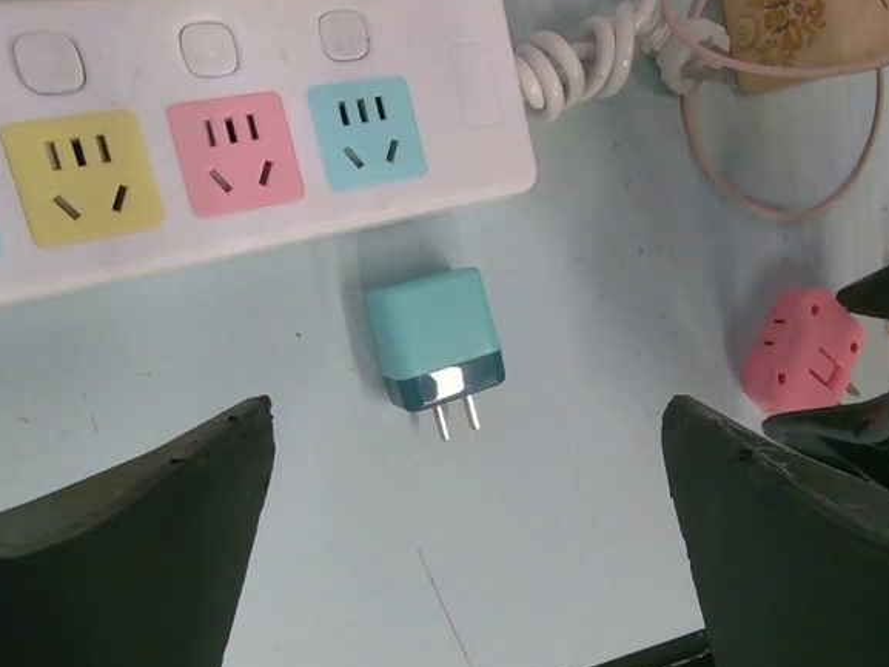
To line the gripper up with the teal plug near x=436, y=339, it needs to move 1 cm left.
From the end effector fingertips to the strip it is 12 cm.
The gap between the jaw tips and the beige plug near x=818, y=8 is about 24 cm.
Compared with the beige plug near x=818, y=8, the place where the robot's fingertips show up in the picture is lower.
